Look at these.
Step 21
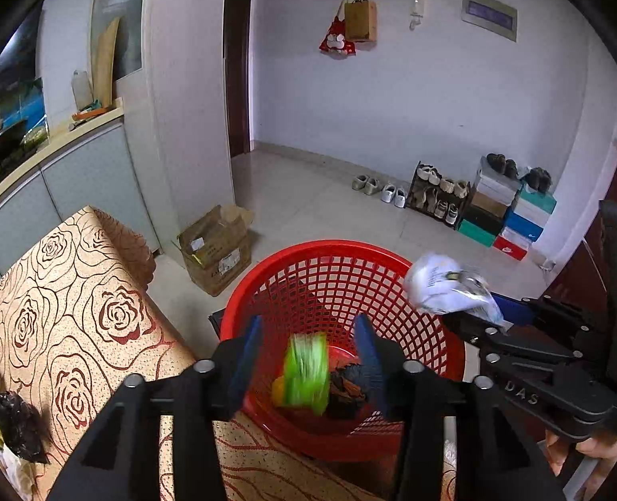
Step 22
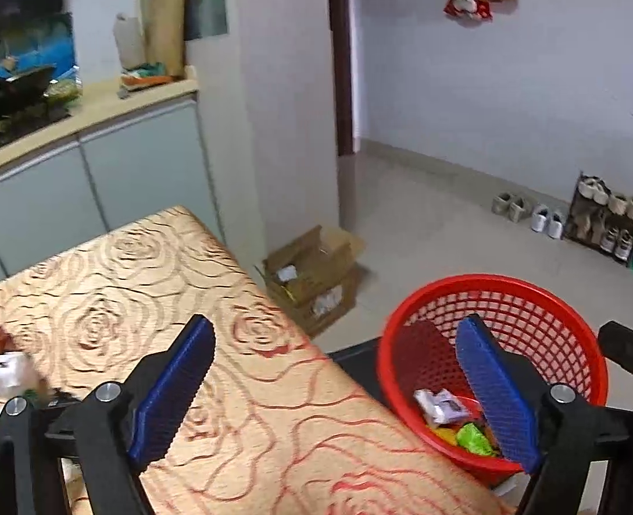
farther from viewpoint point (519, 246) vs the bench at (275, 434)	Point (519, 246).
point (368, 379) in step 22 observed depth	454 mm.
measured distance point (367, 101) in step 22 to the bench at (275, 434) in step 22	2338 mm.
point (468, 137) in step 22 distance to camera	1828 mm.
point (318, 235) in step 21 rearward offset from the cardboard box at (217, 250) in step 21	412 mm.
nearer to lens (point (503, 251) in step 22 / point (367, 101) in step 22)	Point (503, 251) in step 22.
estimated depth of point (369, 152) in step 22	2391 mm.
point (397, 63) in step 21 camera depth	1198 mm.
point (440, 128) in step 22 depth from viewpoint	1929 mm.
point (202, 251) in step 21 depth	871 mm.
